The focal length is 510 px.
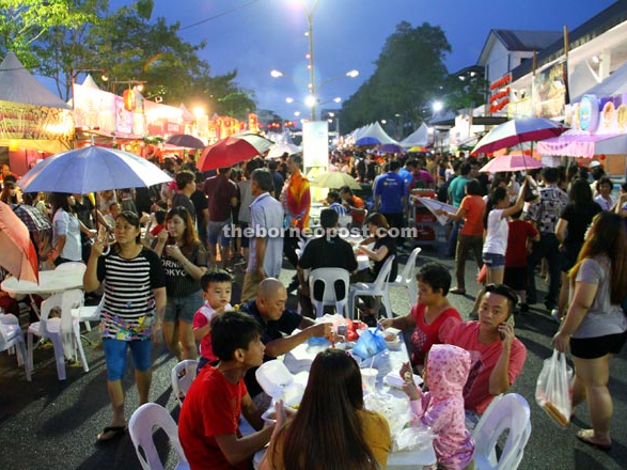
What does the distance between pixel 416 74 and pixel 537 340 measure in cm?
5265

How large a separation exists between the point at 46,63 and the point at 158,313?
72.5 ft

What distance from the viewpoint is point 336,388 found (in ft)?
6.31

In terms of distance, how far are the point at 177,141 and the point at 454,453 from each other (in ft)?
43.9

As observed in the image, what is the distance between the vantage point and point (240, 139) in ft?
27.6

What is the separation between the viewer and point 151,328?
4.03m

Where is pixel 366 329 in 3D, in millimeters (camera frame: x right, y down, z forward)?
(414, 732, 3969)

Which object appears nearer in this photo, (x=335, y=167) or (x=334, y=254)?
(x=334, y=254)

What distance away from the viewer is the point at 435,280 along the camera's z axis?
367 centimetres

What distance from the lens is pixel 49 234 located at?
6510 millimetres

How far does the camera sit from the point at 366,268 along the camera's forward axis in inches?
284

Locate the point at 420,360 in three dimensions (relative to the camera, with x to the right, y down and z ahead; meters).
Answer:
(0.79, 0.92, 3.77)

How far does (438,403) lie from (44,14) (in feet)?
67.7

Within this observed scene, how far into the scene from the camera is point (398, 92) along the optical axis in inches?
2075

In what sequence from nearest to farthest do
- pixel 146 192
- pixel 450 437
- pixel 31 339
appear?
pixel 450 437
pixel 31 339
pixel 146 192

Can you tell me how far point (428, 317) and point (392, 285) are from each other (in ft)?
9.86

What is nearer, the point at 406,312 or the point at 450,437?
the point at 450,437

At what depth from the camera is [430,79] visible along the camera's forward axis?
5359 centimetres

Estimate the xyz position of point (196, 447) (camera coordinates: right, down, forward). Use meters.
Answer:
(-0.56, 1.01, 2.45)

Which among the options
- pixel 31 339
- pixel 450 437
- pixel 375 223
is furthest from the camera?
pixel 375 223

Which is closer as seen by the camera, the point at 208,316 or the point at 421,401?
the point at 421,401

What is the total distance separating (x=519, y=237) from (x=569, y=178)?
11.6 ft

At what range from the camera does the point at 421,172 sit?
13395mm
